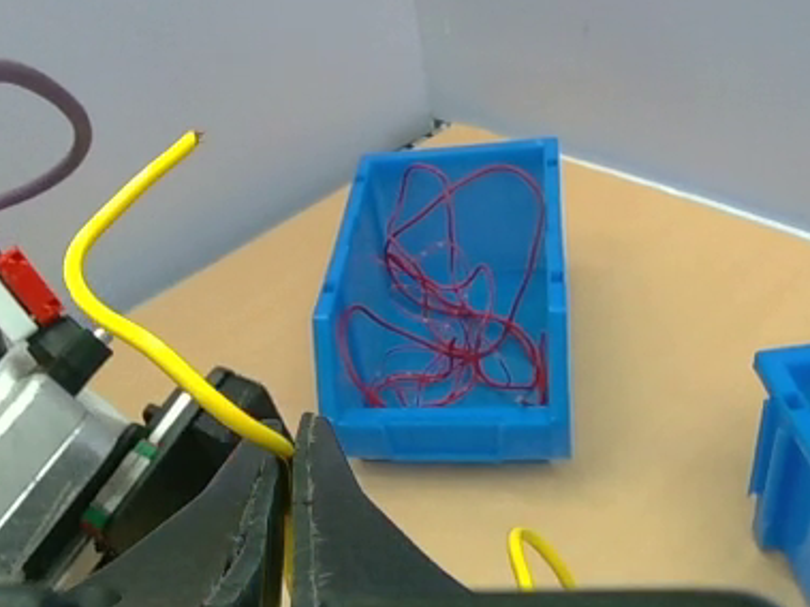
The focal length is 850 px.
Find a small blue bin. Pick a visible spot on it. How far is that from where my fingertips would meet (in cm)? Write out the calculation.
Where the fingertips would meet: pixel (292, 438), depth ≈ 14.9 cm
Small blue bin: pixel (492, 424), depth ≈ 49.2 cm
Ahead = object depth − fingertip depth = 49.2 − 14.9 = 34.3 cm
Right of the fingertips ≈ 10.4 cm
Down from the fingertips ≈ 3.6 cm
Total distance = √(ahead² + right² + down²) = √(34.3² + 10.4² + 3.6²) = 36.0 cm
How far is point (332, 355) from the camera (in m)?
0.506
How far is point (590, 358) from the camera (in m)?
0.593
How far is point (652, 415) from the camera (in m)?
0.541
